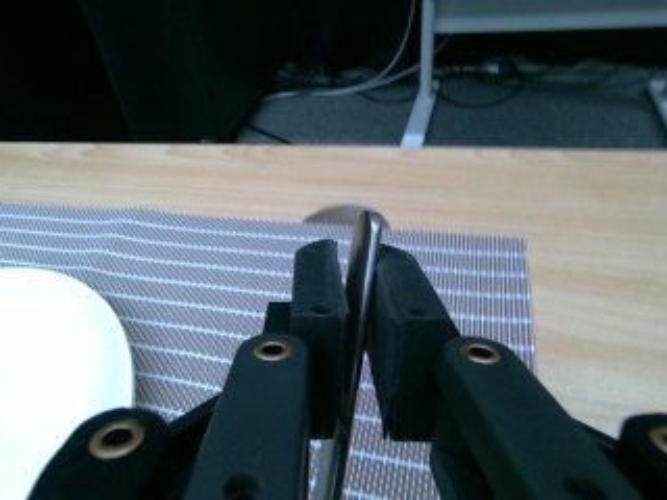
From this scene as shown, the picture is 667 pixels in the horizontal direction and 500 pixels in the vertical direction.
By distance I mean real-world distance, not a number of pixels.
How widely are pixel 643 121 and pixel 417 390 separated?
162.3 centimetres

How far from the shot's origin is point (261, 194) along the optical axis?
10.64 inches

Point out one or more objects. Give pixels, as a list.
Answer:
- thin metal utensil [365, 251]

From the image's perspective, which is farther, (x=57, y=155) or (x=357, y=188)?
(x=57, y=155)

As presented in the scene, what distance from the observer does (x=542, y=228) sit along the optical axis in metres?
0.223

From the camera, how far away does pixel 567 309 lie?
0.616 feet

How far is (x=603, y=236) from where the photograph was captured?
21.4 centimetres

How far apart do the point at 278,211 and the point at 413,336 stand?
191 mm

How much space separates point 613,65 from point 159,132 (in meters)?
1.578

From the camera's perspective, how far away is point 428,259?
21.5cm

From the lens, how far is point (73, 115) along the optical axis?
1309mm

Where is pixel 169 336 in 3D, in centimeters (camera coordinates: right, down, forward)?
(-7.3, 3.9, 19.9)

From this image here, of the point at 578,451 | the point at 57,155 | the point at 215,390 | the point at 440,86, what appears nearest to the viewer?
the point at 578,451

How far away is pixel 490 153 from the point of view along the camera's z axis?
0.900ft

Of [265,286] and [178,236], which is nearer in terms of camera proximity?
[265,286]

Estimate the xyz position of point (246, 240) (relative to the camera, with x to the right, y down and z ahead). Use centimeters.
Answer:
(-4.6, -0.5, 24.0)

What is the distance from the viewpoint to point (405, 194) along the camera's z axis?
0.834 feet

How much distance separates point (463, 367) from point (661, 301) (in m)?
0.163
